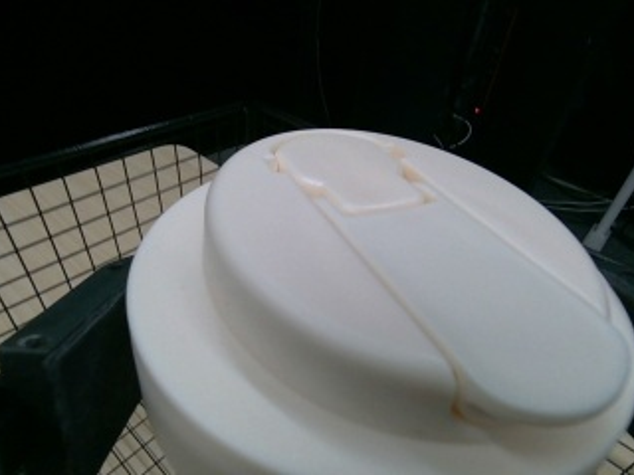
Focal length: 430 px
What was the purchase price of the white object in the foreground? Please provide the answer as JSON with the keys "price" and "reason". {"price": null, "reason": "The price cannot be determined from the photo."}
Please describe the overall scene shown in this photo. A white, rounded object with a raised circular top and a flap-like section fills much of the foreground, with some yellowish discolouration along its seams. Behind it and to the left is a black wire grid with a light wood-like surface visible through it. The background is very dark, with a small red light and some cables towards the right.
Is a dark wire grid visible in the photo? Yes, it is visible.
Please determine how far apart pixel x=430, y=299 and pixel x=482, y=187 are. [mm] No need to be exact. 37 mm
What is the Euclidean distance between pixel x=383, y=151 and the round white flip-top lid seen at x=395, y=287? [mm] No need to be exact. 39 mm
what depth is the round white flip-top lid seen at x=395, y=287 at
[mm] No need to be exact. 62 mm
